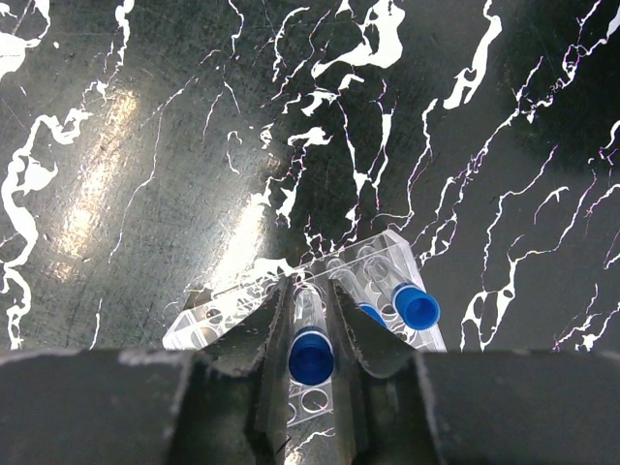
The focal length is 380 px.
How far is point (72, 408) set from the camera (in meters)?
0.031

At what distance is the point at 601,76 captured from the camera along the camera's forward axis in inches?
8.13

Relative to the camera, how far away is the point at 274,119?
0.665ft

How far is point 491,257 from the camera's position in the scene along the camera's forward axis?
0.740 ft

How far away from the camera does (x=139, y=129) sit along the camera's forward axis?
0.657 ft

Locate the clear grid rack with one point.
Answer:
(222, 310)

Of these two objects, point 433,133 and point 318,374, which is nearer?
point 318,374

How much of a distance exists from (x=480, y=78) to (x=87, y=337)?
26.9 centimetres

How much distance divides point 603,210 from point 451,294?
10.2cm

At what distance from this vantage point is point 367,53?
19.8 centimetres

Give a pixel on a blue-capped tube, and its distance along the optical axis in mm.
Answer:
(312,356), 104 mm

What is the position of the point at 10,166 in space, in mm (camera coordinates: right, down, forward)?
(-163, -38, 201)

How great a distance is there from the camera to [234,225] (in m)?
0.214

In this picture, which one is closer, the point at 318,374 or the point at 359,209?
the point at 318,374

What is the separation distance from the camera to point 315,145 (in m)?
0.207

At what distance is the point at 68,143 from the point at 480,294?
0.818 feet

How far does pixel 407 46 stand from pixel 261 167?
10.0 cm

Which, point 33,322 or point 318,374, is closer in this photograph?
point 318,374

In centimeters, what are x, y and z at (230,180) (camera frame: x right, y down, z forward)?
(-4.6, -3.1, 20.8)
